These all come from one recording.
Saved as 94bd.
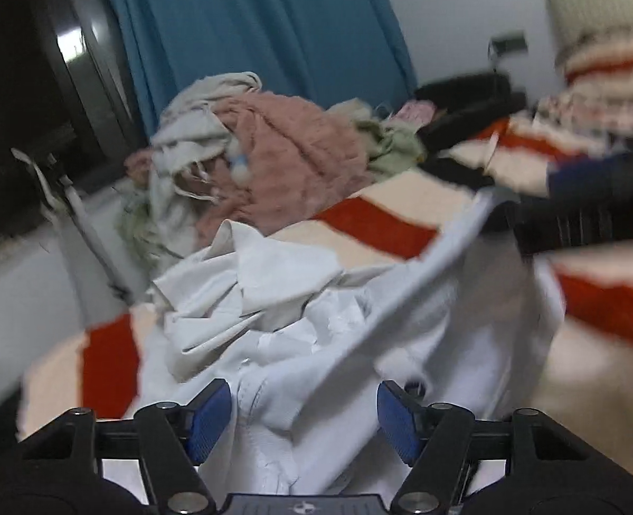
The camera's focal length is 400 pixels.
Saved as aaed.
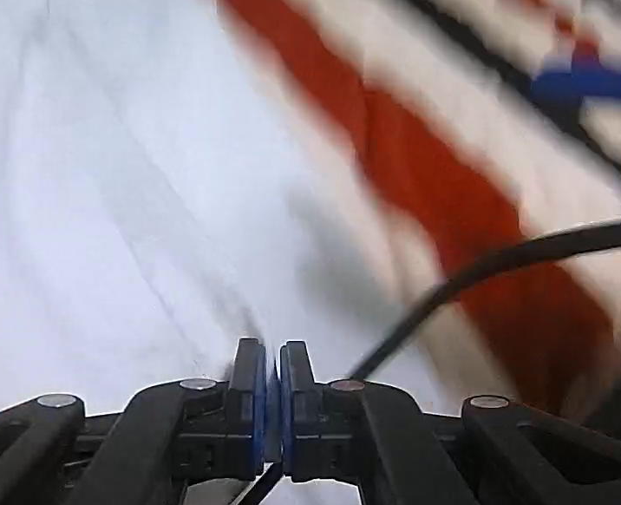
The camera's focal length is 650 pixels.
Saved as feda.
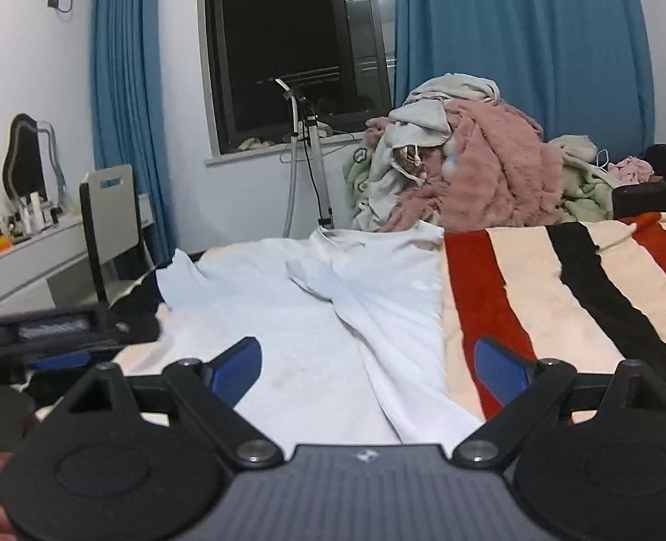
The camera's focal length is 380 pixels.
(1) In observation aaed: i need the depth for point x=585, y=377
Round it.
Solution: 1 foot
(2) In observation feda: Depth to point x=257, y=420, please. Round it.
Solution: 1 foot
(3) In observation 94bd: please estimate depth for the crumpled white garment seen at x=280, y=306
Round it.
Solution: 1 foot
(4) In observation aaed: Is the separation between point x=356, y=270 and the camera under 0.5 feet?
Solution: no
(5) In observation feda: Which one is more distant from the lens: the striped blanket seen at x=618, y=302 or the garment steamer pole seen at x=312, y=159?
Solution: the garment steamer pole
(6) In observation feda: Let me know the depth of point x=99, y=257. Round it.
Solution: 4 feet
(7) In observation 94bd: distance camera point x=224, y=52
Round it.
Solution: 5 feet
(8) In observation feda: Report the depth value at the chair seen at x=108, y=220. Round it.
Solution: 4 feet
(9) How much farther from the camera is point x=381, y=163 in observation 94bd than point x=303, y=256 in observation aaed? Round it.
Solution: 4 feet
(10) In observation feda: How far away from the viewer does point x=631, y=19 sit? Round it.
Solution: 4 feet
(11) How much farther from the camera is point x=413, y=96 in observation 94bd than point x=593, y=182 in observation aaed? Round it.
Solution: 5 feet
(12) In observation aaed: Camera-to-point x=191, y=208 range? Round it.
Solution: 1 foot
